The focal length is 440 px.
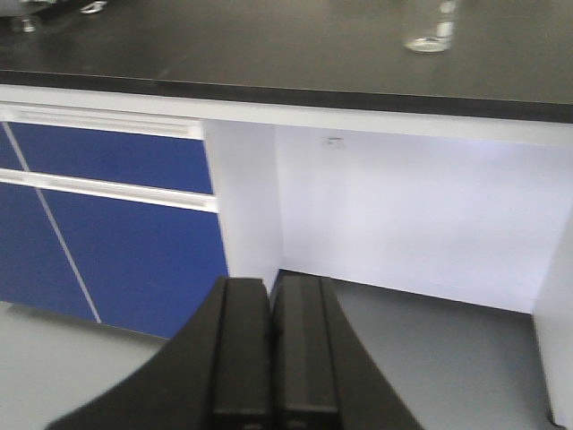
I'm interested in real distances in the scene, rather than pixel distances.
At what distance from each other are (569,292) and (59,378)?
46.44 inches

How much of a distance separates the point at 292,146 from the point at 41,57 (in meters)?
0.552

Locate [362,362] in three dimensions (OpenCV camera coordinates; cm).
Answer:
(1.5, 2.9, 7.7)

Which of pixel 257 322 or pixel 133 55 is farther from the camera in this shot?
pixel 133 55

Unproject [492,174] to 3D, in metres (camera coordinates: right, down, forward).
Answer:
(0.459, -0.045, 0.944)

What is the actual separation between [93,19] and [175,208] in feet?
1.491

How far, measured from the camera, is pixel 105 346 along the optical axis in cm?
118.3

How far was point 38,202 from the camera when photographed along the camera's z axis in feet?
2.931

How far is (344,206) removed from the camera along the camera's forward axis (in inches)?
44.28

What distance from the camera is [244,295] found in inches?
4.05

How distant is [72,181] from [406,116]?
0.614 metres

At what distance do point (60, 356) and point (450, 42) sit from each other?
1.166 metres

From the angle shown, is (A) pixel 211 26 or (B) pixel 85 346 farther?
(B) pixel 85 346

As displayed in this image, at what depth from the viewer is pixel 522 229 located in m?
0.993

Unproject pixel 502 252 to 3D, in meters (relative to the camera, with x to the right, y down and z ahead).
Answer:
(0.529, 0.133, 1.040)

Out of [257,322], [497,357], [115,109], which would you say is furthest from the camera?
[497,357]

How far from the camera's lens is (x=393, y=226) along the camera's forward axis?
109.9cm

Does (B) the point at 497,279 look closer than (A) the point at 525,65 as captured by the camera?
No

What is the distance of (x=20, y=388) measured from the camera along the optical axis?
1.100m

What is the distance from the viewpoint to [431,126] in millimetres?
553

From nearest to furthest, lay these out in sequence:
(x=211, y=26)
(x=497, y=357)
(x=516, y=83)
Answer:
(x=516, y=83) → (x=211, y=26) → (x=497, y=357)

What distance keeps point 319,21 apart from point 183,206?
41.0 centimetres

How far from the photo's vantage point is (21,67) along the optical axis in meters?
0.718
